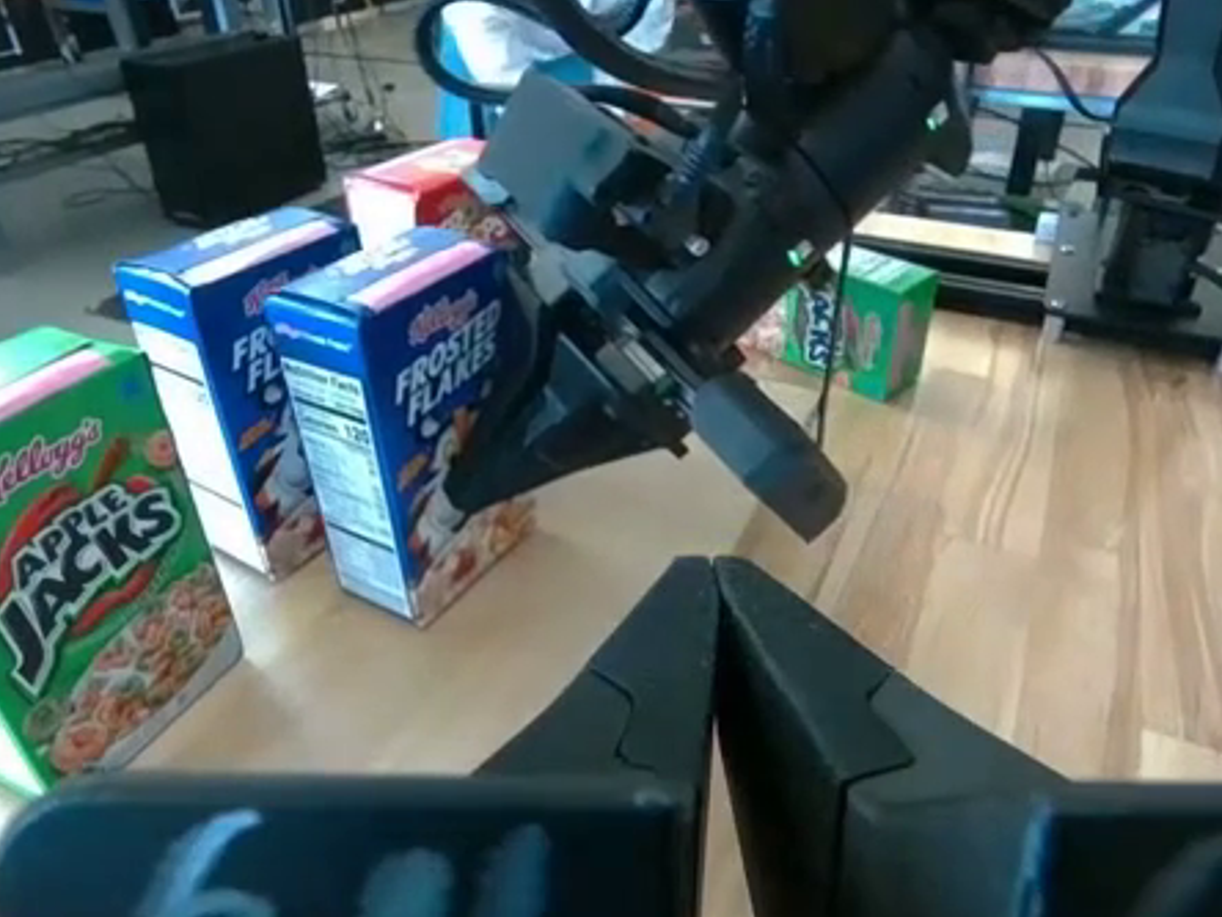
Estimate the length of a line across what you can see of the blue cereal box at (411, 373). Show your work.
Real size ≈ 12.7 cm
Endpoints: (377, 248), (469, 585)
Size in pixels = sqrt((469 - 377)^2 + (585 - 248)^2) = 349 px
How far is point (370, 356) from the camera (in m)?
0.262
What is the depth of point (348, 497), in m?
0.293
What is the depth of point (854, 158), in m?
0.269
